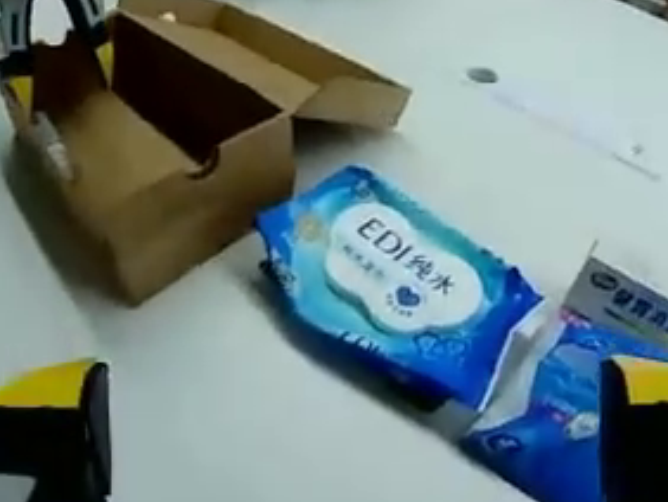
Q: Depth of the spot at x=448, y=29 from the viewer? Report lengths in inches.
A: 26 in
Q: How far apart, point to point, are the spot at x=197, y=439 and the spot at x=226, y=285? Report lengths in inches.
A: 5 in
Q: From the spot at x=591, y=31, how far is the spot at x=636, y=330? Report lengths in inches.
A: 24 in
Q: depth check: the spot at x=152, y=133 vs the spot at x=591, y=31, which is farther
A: the spot at x=591, y=31
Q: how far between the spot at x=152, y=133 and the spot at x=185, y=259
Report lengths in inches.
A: 7 in
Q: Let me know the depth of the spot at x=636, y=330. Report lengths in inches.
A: 12 in
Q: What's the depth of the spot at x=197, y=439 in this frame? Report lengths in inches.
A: 11 in
